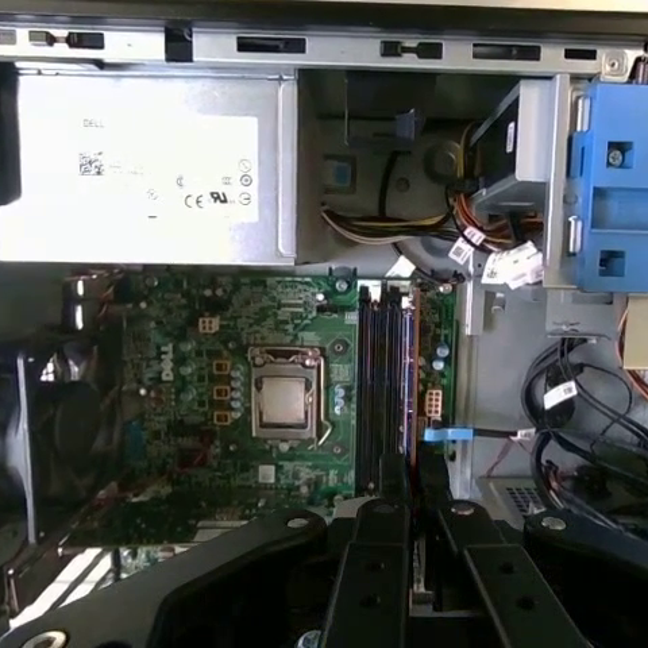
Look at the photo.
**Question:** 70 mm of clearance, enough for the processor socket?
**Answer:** Yep.

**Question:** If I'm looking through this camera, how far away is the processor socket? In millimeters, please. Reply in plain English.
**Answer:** Estimated at 375 mm.

